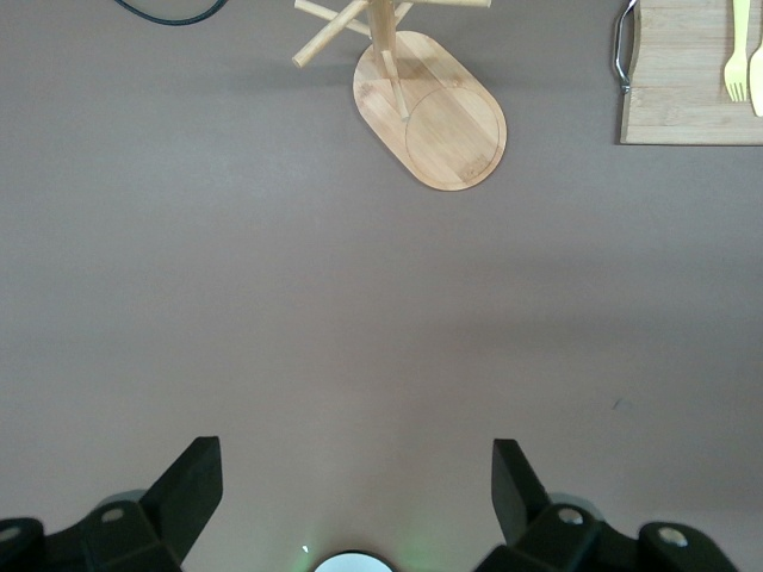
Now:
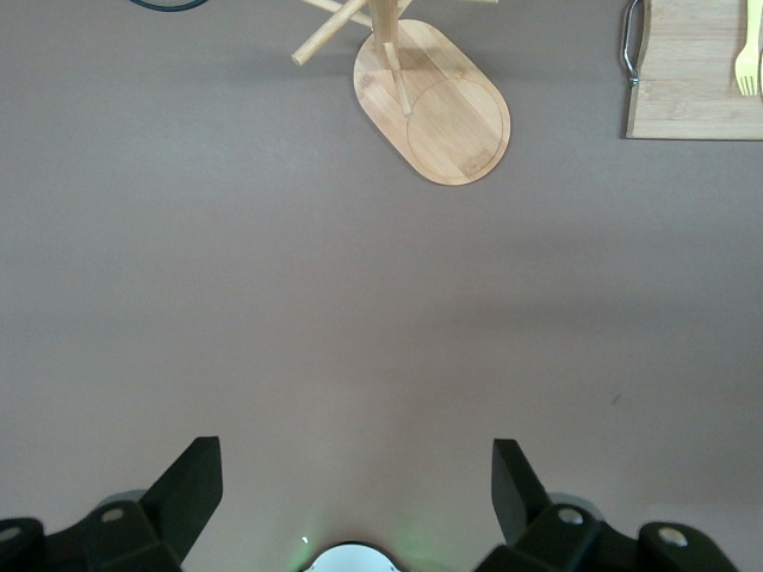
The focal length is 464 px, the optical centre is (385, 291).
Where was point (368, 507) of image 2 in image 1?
[369, 514]
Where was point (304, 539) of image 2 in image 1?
[305, 548]
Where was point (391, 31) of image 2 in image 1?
[389, 39]
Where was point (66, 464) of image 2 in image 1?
[66, 471]
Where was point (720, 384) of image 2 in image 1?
[721, 387]
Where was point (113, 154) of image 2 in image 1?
[119, 162]
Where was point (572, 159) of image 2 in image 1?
[568, 164]
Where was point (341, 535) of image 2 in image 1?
[342, 544]
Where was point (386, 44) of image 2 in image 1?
[384, 52]
